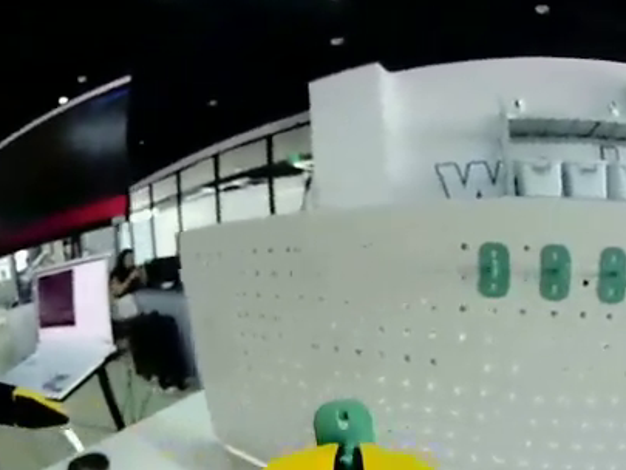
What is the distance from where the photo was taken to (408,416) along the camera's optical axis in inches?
10.88

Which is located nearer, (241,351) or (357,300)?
(357,300)

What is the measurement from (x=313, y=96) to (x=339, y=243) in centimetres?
303.5

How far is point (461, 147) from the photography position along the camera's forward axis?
2506mm

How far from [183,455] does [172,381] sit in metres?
2.358

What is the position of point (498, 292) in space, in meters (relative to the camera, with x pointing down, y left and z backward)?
(0.042, -0.148, -0.229)

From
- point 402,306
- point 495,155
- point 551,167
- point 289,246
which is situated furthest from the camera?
point 495,155

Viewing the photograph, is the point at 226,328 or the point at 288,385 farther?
the point at 226,328

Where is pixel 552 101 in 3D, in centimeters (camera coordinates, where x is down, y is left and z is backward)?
(-121.3, -187.9, -200.4)

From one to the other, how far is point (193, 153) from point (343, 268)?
530.8cm

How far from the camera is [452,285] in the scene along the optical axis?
252 mm

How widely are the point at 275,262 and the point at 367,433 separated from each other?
0.854 feet

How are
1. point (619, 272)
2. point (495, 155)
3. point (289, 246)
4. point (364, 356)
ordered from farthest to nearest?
point (495, 155), point (289, 246), point (364, 356), point (619, 272)

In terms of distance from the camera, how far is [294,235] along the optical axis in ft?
1.129

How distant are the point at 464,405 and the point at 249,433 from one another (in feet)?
1.087

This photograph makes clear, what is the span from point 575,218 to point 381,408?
0.845ft

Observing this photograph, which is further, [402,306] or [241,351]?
[241,351]

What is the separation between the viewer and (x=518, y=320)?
8.62 inches

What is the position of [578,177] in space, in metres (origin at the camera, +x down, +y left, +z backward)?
(-0.445, -1.593, -1.511)

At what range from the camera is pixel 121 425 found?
2.594ft

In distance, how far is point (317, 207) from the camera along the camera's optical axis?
298.8 cm

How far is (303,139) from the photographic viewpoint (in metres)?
3.998

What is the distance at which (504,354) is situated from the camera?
0.738ft
